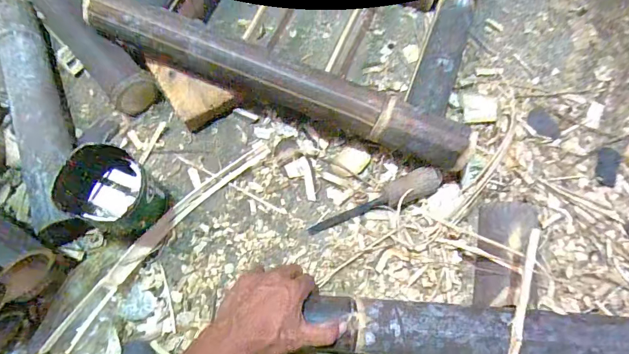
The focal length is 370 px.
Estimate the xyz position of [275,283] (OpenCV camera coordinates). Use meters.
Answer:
(-0.045, 0.125, 0.433)

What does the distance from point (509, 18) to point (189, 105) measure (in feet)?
1.990

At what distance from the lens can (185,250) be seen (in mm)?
531

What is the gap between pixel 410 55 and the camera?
2.124 feet

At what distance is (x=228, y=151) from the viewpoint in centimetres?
58.3

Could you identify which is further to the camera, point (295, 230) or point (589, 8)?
point (589, 8)

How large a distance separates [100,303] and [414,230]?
1.440 ft

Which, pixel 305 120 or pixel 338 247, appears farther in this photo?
pixel 305 120

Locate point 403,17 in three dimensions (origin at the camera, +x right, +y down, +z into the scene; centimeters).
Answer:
(16.3, -29.4, 67.5)

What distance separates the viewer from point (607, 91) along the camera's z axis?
654mm

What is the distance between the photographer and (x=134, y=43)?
552mm

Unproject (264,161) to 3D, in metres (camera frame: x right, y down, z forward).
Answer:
(-0.079, -0.024, 0.580)

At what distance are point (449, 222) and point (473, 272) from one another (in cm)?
8.0

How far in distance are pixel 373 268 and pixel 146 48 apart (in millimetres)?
464

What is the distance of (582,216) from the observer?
570 mm

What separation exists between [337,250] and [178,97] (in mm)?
332

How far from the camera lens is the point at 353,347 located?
0.437 meters

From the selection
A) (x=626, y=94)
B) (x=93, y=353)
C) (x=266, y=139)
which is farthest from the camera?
(x=626, y=94)

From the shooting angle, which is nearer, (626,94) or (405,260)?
(405,260)

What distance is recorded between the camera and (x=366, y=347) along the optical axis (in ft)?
1.425

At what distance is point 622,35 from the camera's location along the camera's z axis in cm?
69.9

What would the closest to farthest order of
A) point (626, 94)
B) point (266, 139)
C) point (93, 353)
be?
point (93, 353) < point (266, 139) < point (626, 94)

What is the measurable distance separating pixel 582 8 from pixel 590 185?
0.366 metres
